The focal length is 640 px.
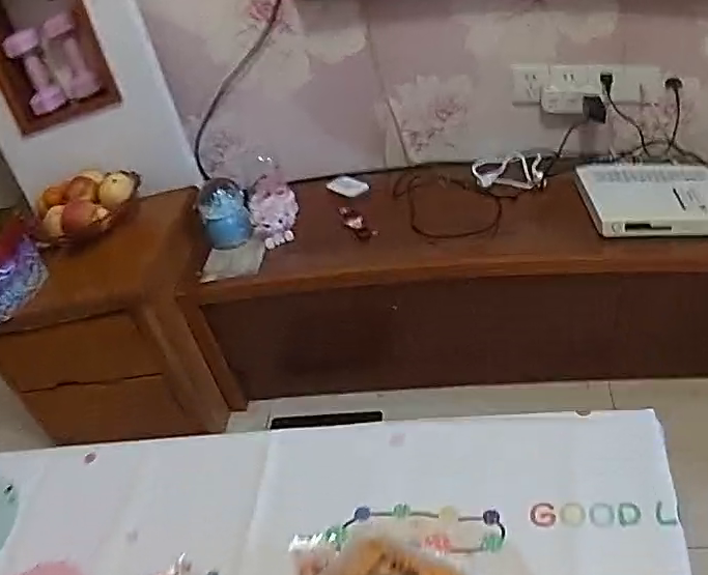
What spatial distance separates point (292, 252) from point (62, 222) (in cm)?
50.0

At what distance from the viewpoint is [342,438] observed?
510 millimetres

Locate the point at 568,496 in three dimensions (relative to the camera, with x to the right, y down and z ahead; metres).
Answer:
(0.158, 0.147, 0.426)

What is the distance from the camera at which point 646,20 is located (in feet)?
3.944

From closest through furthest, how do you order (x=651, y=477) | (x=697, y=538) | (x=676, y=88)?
(x=651, y=477)
(x=697, y=538)
(x=676, y=88)

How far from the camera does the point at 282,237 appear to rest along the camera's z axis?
135.3 centimetres

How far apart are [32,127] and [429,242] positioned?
0.969 metres

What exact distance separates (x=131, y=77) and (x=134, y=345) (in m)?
0.601

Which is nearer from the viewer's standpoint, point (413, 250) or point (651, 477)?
point (651, 477)

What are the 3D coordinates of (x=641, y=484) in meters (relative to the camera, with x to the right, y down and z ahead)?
(0.216, 0.136, 0.422)

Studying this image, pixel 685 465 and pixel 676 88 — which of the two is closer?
pixel 685 465

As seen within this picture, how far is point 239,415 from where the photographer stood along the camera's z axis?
1.478 meters

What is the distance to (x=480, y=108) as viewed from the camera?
1.401 metres

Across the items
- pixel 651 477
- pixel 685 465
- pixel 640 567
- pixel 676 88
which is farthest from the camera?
pixel 676 88

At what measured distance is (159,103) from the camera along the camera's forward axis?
52.96 inches

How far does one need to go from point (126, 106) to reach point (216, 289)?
48.9 cm

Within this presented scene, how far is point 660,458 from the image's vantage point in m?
0.437

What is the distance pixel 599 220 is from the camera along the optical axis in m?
1.172

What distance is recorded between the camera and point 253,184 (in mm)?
1414

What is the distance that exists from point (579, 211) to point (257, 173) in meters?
0.692

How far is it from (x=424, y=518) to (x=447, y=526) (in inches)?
0.73

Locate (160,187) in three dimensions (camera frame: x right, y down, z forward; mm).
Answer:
(-454, -258, 1465)
